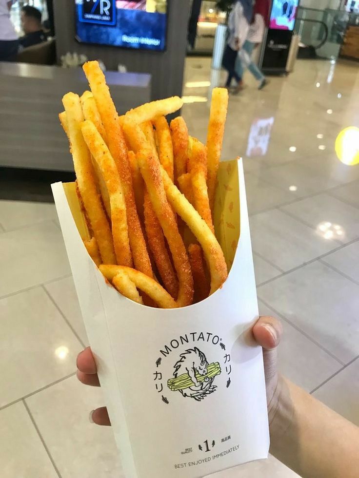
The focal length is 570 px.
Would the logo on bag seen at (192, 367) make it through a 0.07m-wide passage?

yes

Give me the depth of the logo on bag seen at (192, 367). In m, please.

roughly 0.335m

